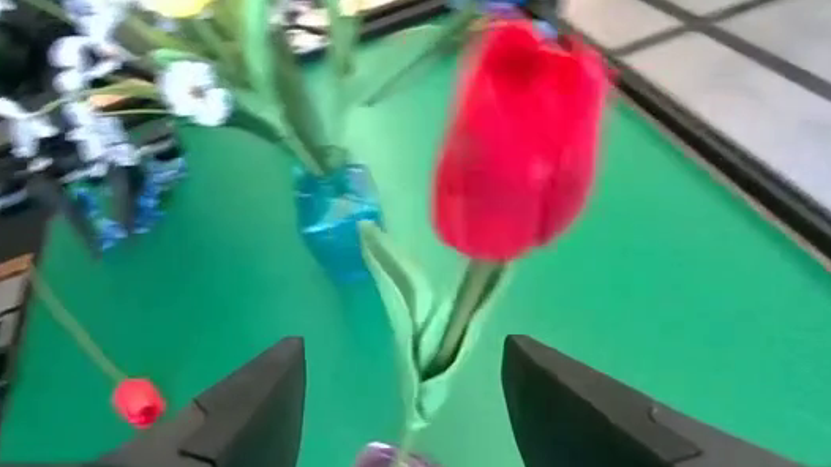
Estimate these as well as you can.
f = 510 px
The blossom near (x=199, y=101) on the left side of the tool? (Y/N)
Y.
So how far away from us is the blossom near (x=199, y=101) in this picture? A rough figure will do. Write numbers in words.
Two hundred seventy-seven millimetres.
